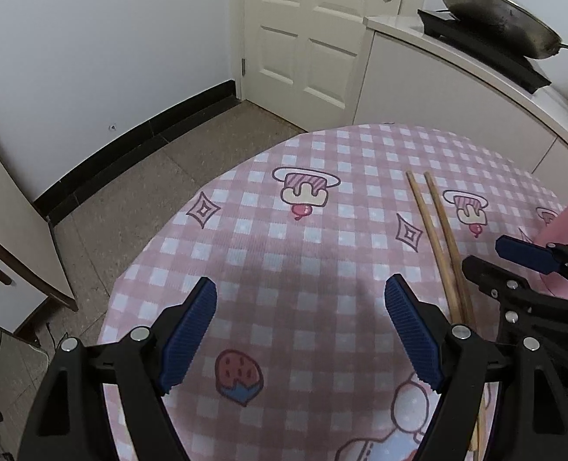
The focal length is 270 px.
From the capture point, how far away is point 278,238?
0.599 ft

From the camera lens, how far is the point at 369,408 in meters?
0.122

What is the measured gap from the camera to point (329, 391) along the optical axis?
0.422 ft

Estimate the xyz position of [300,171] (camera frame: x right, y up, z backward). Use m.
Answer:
(0.013, 0.048, -0.218)

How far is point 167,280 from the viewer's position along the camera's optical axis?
0.160m

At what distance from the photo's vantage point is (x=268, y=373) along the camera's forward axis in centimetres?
13.4

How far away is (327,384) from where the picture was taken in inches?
5.16

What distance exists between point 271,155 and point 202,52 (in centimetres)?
136.8

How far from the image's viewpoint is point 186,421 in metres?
0.114

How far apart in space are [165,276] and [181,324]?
3.47 inches

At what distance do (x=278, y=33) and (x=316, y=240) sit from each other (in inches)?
50.06

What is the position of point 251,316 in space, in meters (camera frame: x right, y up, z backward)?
(-0.019, -0.051, -0.152)

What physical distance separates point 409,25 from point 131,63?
1183 millimetres

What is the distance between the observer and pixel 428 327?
0.077 meters

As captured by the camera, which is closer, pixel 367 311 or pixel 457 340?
pixel 457 340

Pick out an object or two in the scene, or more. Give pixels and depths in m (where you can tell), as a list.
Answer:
- wok (495, 14)
- white door (321, 18): 0.850 m
- white counter (452, 71): 0.324 m

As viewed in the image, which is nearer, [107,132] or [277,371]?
[277,371]

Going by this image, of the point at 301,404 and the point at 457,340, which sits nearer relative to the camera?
the point at 457,340
